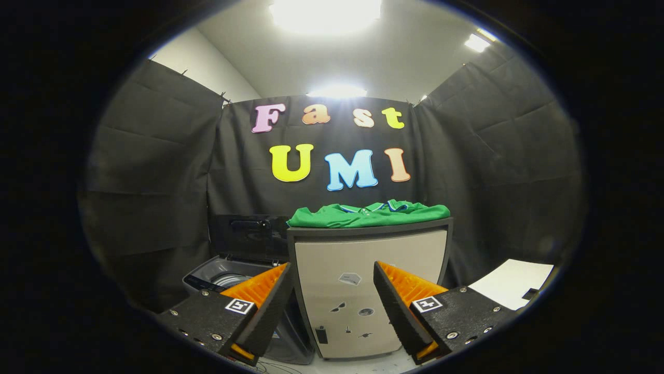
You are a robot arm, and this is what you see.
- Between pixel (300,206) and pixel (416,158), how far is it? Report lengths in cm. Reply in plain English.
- The direct distance between pixel (416,158) and pixel (300,206) works out to 95.2 cm.
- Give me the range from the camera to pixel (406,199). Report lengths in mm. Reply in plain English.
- Pixel (406,199) lies at roughly 1145 mm from the camera.
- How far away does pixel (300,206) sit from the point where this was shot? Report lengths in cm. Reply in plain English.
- From the lens, pixel (300,206) is about 112.7 cm away.
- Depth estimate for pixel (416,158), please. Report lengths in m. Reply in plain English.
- Along the camera's viewing axis, pixel (416,158) is 1.186 m out.
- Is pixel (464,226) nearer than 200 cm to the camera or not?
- Yes.
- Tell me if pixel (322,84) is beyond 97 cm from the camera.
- Yes.
